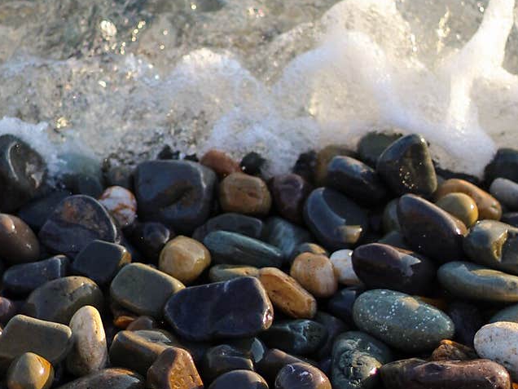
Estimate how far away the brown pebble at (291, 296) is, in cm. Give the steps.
Edges: (259, 270), (311, 318)
True size ≈ 21.3 cm
Apparent size = √((311 - 259)² + (318 - 270)²) = 71 px
Focal length ≈ 980 px
Distance from the camera = focal length · true size / apparent size = 980 · 21.3 / 71 = 294.0 cm
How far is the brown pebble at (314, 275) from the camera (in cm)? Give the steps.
Edges: (317, 253), (318, 299)
True size ≈ 14.3 cm
Apparent size = √((318 - 317)² + (299 - 253)²) = 46 px
Distance from the camera = focal length · true size / apparent size = 980 · 14.3 / 46 = 304.7 cm
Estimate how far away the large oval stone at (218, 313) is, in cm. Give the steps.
Edges: (167, 324), (270, 301)
True size ≈ 30.0 cm
Apparent size = √((270 - 167)² + (324 - 301)²) = 106 px
Distance from the camera = focal length · true size / apparent size = 980 · 30.0 / 106 = 277.4 cm
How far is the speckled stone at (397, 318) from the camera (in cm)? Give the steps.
Edges: (355, 300), (451, 339)
True size ≈ 29.3 cm
Apparent size = √((451 - 355)² + (339 - 300)²) = 104 px
Distance from the camera = focal length · true size / apparent size = 980 · 29.3 / 104 = 276.1 cm
